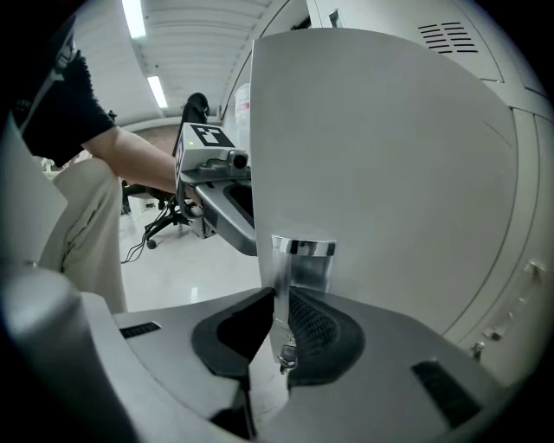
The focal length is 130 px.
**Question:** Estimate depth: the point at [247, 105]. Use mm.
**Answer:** 1009 millimeters

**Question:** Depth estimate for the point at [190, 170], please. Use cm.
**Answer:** 14.0 centimeters

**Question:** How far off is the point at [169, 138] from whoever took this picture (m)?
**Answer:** 3.014 meters

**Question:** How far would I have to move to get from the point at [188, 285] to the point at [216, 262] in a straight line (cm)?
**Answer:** 20.6 centimeters

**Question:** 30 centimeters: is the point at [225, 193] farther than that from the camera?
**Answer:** No

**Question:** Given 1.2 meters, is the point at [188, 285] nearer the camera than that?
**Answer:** Yes

